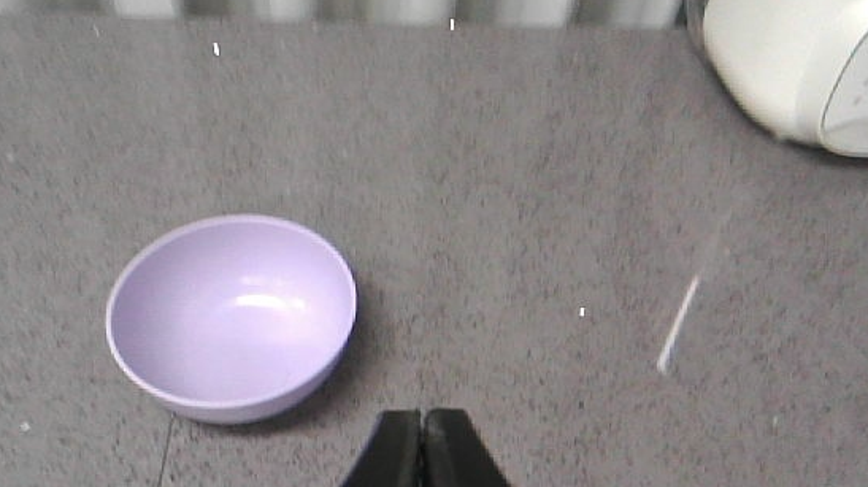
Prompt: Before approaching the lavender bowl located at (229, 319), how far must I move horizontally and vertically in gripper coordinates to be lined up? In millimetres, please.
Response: left 115 millimetres, down 130 millimetres

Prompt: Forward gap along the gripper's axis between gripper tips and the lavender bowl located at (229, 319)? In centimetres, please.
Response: 33.8 centimetres

